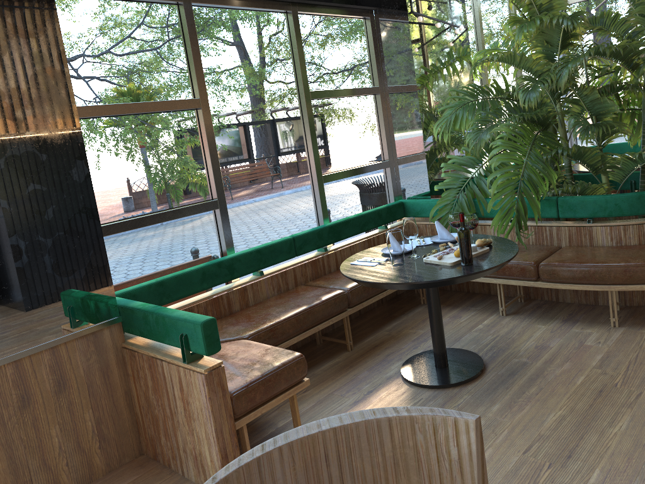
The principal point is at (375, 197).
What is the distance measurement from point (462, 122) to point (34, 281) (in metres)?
3.40

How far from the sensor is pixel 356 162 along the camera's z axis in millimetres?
5074

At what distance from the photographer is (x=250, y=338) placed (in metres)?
3.31

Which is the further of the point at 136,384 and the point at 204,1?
the point at 204,1

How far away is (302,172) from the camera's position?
456 cm

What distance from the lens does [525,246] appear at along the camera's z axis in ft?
14.0

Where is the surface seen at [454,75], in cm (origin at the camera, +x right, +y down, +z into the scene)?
(78, -121, 554)

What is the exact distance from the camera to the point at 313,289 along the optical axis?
4.07 m

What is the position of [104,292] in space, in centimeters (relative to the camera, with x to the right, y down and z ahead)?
(-141, 50, 292)

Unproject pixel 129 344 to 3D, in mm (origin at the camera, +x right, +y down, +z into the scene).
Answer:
(-1295, 773, 2941)

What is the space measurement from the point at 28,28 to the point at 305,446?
2.63 meters

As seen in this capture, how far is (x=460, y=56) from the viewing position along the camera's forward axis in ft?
18.5

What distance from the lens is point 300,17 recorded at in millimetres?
4579

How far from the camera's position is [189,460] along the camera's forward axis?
8.92 ft

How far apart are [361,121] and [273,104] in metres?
1.02

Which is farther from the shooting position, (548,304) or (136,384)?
(548,304)

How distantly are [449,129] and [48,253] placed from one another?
324 centimetres

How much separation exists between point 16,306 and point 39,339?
196 mm

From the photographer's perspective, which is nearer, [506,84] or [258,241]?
[258,241]

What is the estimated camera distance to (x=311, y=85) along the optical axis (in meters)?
4.66

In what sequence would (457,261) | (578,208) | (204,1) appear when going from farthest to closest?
(578,208) → (204,1) → (457,261)

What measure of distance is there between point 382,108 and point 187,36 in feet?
6.66

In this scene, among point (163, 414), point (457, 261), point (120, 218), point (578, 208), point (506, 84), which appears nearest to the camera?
point (163, 414)
